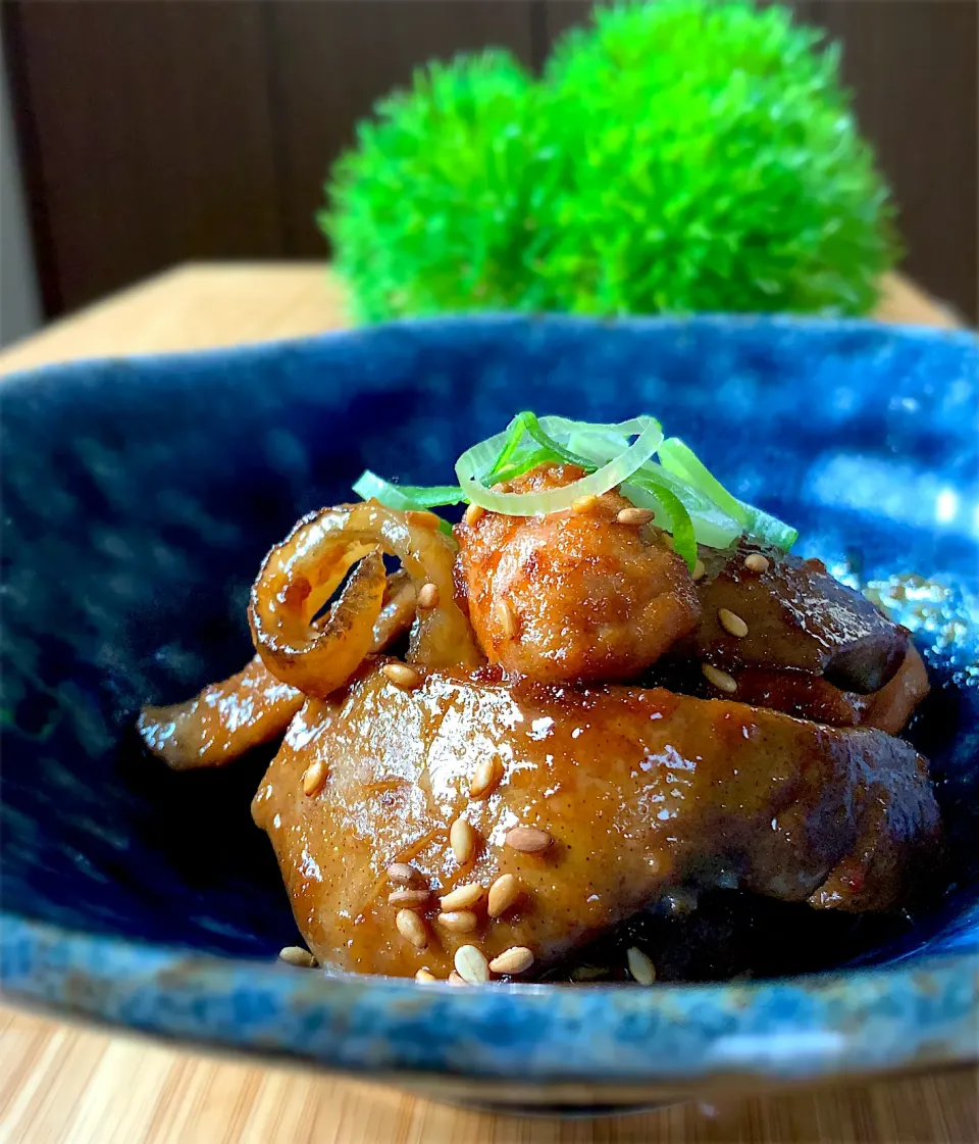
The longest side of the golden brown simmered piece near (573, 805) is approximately 2.0 inches.
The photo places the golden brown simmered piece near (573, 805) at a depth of 4.7 inches.
